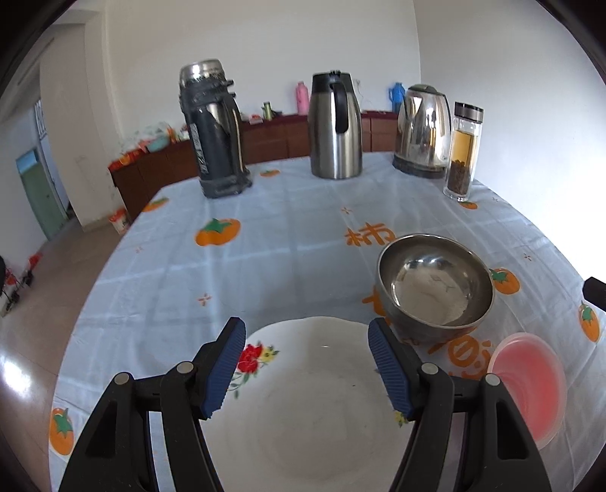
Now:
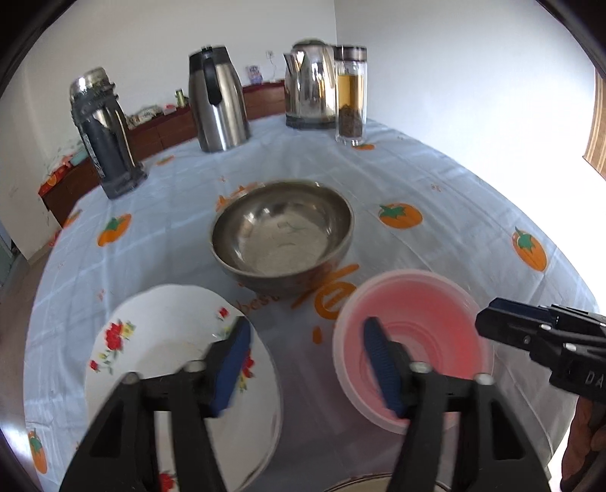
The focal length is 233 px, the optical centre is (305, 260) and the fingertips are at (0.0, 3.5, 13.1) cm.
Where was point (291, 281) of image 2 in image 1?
[442, 333]
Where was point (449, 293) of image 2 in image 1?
[548, 356]
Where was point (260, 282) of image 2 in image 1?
[421, 328]
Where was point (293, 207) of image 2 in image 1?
[442, 264]
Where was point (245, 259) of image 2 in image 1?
[402, 304]
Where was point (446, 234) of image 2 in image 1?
[536, 303]
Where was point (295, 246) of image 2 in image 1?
[440, 301]
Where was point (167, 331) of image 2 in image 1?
[314, 364]
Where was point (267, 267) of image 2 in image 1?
[421, 315]
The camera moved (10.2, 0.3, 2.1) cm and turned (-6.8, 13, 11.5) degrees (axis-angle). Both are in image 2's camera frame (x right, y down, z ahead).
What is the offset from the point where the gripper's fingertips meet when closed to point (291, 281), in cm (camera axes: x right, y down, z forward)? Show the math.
In image 1: (442, 333)
Lens distortion: too large to triangulate
Estimated depth ≈ 16.7 cm
Right of the camera = (x - centre x) * depth / focal length = (291 - 305) * 16.7 / 233 = -1.0 cm
Down from the camera = (y - centre y) * depth / focal length = (281 - 260) * 16.7 / 233 = 1.5 cm
Offset = (right, down, depth) - fingertips = (-1.0, 1.5, 16.7) - (0.0, 3.5, 13.1) = (-1.0, -2.0, 3.6) cm
If I closed now, would that point be between the fingertips? no
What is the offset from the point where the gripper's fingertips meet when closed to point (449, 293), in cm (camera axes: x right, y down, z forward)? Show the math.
In image 1: (548, 356)
Lens distortion: too large to triangulate
Estimated depth ≈ 15.3 cm
Right of the camera ≈ 11.0 cm
Down from the camera ≈ 2.5 cm
Offset = (right, down, depth) - fingertips = (11.0, 2.5, 15.3) - (0.0, 3.5, 13.1) = (11.0, -1.0, 2.2) cm
If I closed now, would that point be between the fingertips? no
